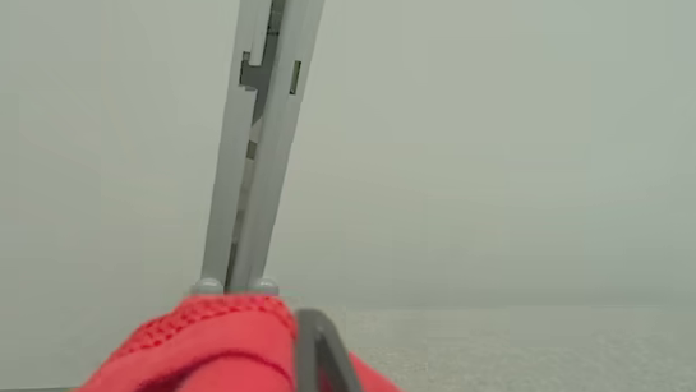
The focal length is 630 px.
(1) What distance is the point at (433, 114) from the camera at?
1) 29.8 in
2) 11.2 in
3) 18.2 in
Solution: 1
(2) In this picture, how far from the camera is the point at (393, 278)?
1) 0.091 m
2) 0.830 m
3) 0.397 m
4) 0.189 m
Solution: 2
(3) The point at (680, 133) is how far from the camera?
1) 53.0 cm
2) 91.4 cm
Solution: 2
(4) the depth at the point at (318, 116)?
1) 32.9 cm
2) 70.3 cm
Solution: 2
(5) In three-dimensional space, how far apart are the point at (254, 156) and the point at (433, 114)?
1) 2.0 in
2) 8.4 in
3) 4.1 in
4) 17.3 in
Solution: 2
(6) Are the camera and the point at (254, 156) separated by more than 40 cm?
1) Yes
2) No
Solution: 1
